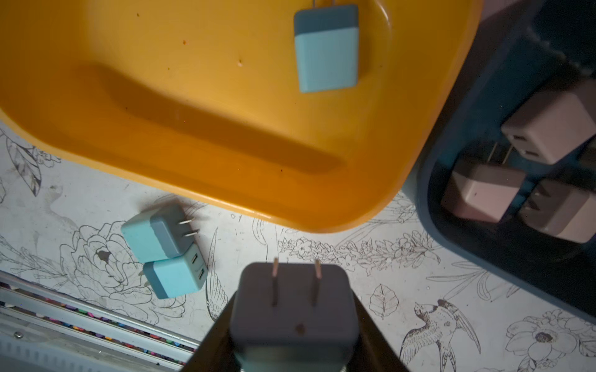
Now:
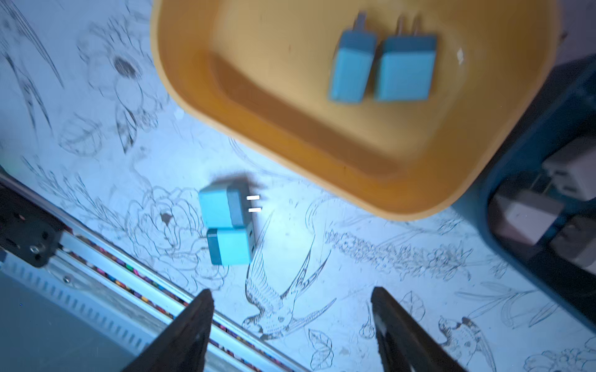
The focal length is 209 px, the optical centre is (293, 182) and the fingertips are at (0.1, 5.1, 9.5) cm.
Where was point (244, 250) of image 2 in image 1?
[188, 279]
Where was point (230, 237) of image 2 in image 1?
[169, 269]
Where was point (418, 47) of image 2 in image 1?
[335, 24]
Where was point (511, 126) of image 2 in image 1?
[444, 97]
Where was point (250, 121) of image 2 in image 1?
[157, 139]
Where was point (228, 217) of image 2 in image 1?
[160, 248]
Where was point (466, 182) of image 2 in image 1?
[402, 175]
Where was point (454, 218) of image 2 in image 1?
[412, 204]
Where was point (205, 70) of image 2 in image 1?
[91, 87]
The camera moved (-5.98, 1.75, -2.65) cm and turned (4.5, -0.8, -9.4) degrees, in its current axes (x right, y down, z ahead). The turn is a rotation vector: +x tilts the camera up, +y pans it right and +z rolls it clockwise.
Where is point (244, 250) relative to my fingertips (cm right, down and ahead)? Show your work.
In image 1: (188, 279)
Lens distortion: small
Without the rotation = (188, 279) rotated by (-4.5, 0.8, 9.4) degrees = (172, 280)
Parallax in x = 172 - 244 = -72 px
Pixels from centre = 172 - 293 = -121 px
Depth = (focal length * move right - pixels from centre * move ahead) / parallax = (209 * (-5.98) - (-121) * (-2.65)) / (-72) = (-1249.82 - 320.65) / (-72) = -1570.47 / (-72) = 21.8 cm
Right of the camera ~ -5.2 cm
Down from the camera ~ 6.6 cm
Offset = (right, down, depth) - fingertips = (-5.2, 6.6, 21.8) - (0.1, 5.1, 9.5) = (-5.3, 1.5, 12.3) cm
Is that point where the fingertips would close? no
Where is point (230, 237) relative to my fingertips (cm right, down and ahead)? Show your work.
In image 1: (169, 269)
Lens distortion: small
Without the rotation = (169, 269) rotated by (-4.5, 0.8, 9.4) degrees = (155, 266)
Parallax in x = 155 - 230 = -75 px
Pixels from centre = 155 - 293 = -138 px
Depth = (focal length * move right - pixels from centre * move ahead) / parallax = (209 * (-5.98) - (-138) * (-2.65)) / (-75) = (-1249.82 - 365.7) / (-75) = -1615.52 / (-75) = 21.5 cm
Right of the camera ~ -6.6 cm
Down from the camera ~ 5.3 cm
Offset = (right, down, depth) - fingertips = (-6.6, 5.3, 21.5) - (0.1, 5.1, 9.5) = (-6.7, 0.2, 12.0) cm
Is that point where the fingertips would close? no
